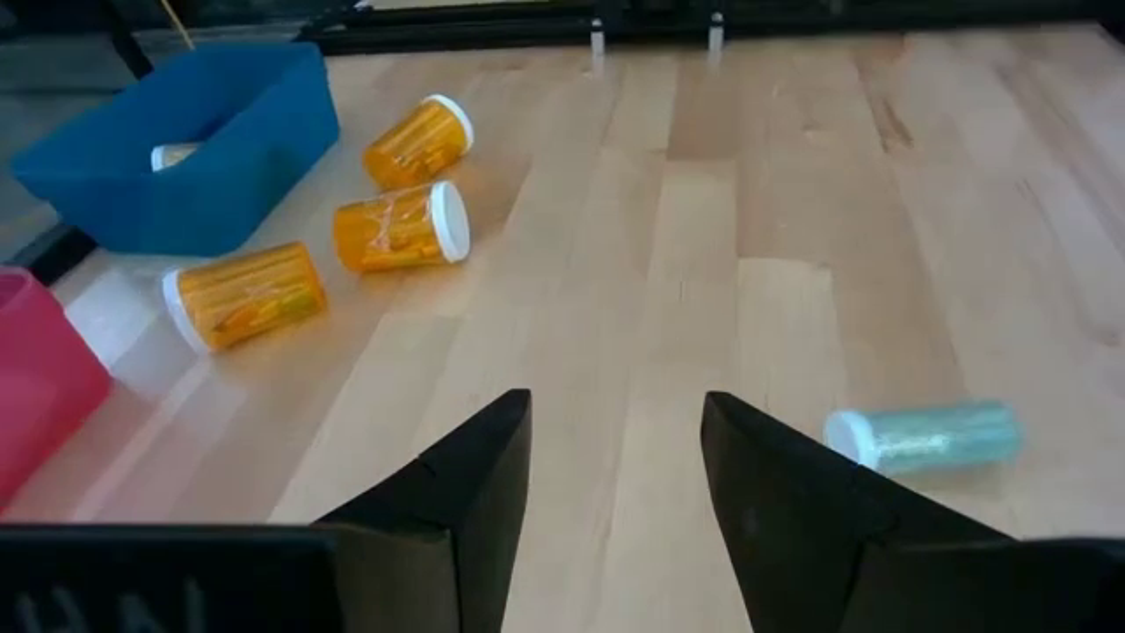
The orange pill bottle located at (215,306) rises 1.6 inches from the table.
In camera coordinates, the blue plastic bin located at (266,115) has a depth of 15.0 inches.
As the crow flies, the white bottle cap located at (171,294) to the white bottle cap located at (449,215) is 5.8 inches.
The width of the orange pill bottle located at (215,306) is 1.7 inches.
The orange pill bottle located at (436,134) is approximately 1.7 inches in width.
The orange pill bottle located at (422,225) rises 1.8 inches from the table.
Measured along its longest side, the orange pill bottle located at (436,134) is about 3.2 inches.
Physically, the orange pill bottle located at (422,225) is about 3.0 inches in length.
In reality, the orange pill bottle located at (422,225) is 1.6 inches wide.
